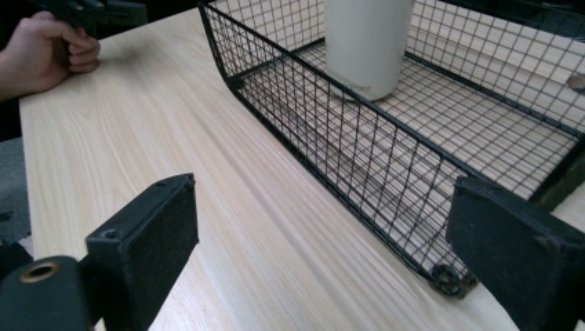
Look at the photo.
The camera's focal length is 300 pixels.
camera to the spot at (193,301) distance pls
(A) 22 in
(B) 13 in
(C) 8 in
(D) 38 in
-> C
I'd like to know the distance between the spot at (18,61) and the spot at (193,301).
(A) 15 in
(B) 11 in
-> A
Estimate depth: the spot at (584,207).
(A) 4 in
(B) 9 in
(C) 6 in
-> B
